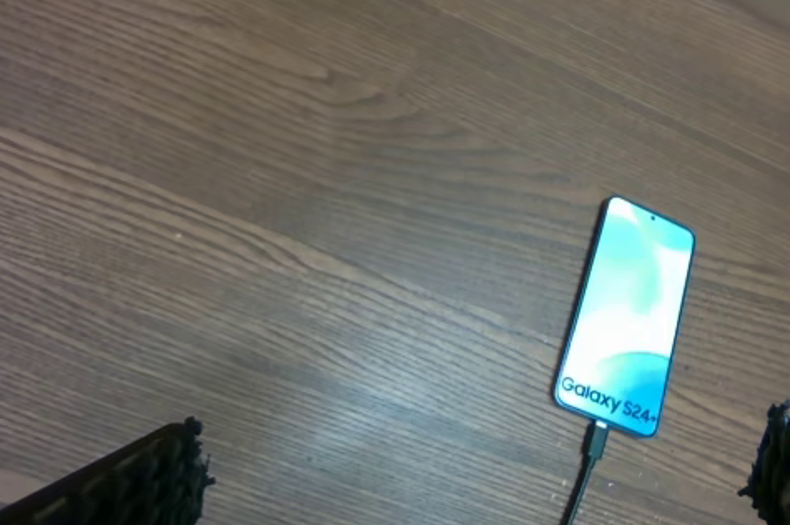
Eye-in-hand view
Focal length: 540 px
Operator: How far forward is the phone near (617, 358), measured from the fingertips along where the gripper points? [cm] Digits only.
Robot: 22.3
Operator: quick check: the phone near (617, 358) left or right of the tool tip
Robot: right
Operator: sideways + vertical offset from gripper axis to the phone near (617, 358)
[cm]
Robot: right by 10.1, down by 14.0
